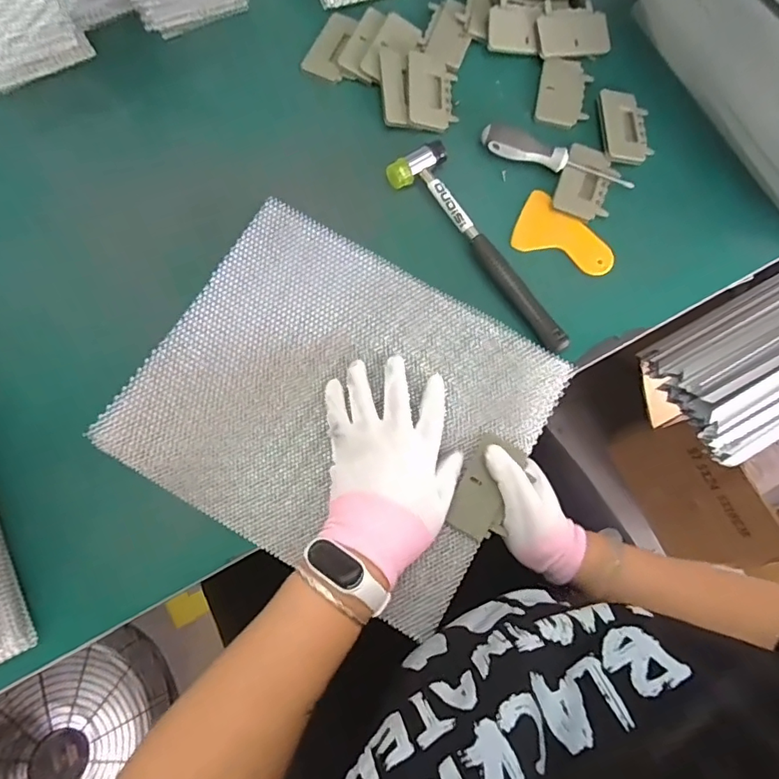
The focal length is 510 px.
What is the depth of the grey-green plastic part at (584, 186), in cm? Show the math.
Edge pixels: (597, 150), (575, 217)
Real span ≈ 7.3 cm
Apparent span = √((597 − 575)² + (217 − 150)²) = 71 px
Depth = focal length × real span / apparent span = 510 × 7.3 / 71 = 52.4 cm
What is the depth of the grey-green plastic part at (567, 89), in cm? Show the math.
Edge pixels: (570, 60), (559, 126)
Real span ≈ 7.3 cm
Apparent span = √((570 − 559)² + (126 − 60)²) = 67 px
Depth = focal length × real span / apparent span = 510 × 7.3 / 67 = 55.6 cm
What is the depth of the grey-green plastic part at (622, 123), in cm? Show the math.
Edge pixels: (619, 91), (630, 164)
Real span ≈ 7.9 cm
Apparent span = √((630 − 619)² + (164 − 91)²) = 74 px
Depth = focal length × real span / apparent span = 510 × 7.9 / 74 = 54.4 cm
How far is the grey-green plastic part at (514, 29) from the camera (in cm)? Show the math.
Edge pixels: (487, 29), (535, 29)
Real span ≈ 5.2 cm
Apparent span = 535 − 487 = 48 px
Depth = focal length × real span / apparent span = 510 × 5.2 / 48 = 55.2 cm
